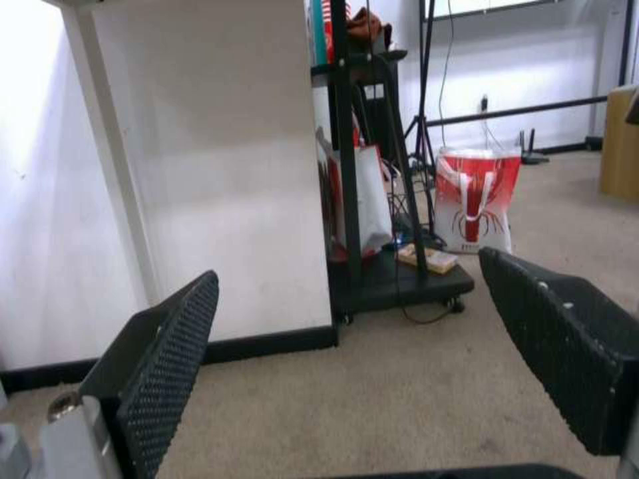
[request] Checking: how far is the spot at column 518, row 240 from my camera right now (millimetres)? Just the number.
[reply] 1371
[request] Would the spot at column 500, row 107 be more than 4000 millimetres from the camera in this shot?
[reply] no
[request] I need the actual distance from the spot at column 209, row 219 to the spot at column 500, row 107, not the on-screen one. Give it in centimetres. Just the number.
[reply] 286.3
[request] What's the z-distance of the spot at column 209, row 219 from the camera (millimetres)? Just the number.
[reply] 817
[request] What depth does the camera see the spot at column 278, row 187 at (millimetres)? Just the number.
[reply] 806
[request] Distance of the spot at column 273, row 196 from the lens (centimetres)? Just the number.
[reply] 81.1
